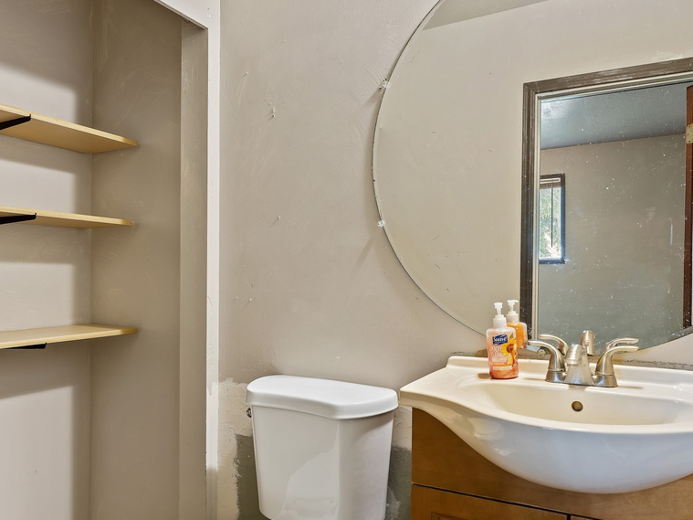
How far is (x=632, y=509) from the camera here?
83cm

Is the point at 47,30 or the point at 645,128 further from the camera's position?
the point at 47,30

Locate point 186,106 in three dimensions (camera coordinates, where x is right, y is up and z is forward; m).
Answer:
(-0.52, 0.50, 1.74)

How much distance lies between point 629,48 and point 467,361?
0.80m

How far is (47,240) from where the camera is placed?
1.93 meters

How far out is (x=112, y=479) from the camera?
6.44 ft

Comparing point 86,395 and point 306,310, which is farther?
point 86,395

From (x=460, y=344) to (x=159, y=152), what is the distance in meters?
1.26

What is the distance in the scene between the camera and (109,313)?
200 centimetres

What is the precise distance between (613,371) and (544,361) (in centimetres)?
17

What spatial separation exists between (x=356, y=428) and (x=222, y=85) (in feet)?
3.82

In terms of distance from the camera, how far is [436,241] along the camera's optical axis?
1.33 metres

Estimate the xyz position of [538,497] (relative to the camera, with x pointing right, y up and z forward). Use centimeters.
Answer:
(34, -43, 90)

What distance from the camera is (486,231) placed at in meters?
1.27

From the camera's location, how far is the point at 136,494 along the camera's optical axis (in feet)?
6.21

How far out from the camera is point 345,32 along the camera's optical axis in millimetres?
1500

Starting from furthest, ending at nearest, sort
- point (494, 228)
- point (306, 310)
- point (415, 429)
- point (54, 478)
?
1. point (54, 478)
2. point (306, 310)
3. point (494, 228)
4. point (415, 429)

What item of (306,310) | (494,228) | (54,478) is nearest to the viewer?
(494,228)

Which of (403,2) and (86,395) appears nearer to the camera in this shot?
(403,2)

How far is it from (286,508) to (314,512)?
9cm

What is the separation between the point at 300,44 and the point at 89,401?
153 centimetres

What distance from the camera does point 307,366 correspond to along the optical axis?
155 cm

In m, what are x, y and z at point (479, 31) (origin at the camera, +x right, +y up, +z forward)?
(0.34, 0.57, 1.30)
